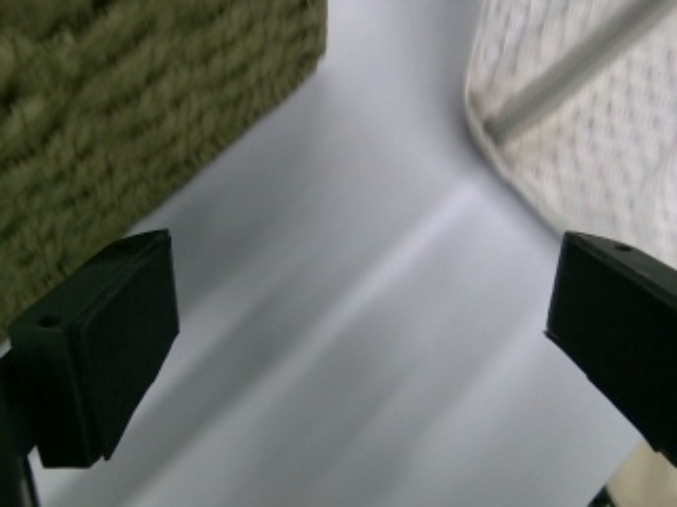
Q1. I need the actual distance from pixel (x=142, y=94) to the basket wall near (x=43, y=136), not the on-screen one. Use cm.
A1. 2.2 cm

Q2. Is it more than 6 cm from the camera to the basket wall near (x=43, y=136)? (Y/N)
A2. Y

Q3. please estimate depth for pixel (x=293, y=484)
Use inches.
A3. 5.2 in

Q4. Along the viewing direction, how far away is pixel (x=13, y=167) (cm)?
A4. 9.0 cm

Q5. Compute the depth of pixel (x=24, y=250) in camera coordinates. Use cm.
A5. 10.9 cm

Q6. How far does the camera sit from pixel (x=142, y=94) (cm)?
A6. 10.0 cm

